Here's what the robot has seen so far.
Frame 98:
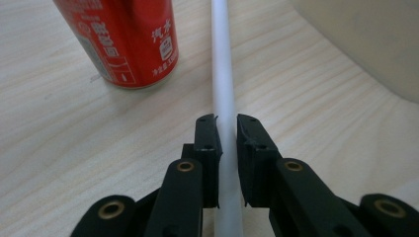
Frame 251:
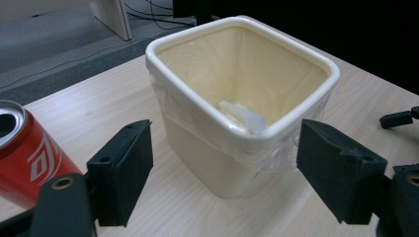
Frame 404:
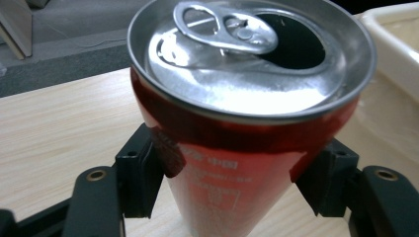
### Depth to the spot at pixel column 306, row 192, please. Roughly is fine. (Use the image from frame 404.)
9 centimetres

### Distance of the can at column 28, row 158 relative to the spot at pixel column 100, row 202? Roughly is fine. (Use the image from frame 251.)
14 centimetres

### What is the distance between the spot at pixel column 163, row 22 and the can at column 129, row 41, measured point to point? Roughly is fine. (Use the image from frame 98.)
2 centimetres

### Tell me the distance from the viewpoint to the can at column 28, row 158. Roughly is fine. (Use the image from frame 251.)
16 centimetres

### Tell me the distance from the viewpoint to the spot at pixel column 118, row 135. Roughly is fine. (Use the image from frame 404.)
25 centimetres

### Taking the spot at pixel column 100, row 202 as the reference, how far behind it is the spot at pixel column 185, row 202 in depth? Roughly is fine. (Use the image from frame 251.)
20 centimetres

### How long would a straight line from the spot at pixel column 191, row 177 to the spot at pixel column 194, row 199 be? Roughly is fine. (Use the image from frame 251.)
3 centimetres

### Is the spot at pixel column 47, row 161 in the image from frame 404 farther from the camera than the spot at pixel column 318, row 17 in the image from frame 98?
yep

